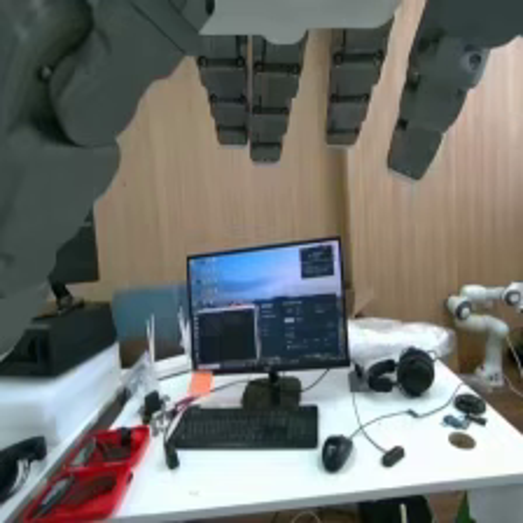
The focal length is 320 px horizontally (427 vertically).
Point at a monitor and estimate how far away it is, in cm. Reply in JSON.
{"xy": [274, 309], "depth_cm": 107.9}
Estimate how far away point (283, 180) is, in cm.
266.6
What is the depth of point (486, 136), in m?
2.61
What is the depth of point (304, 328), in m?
1.06
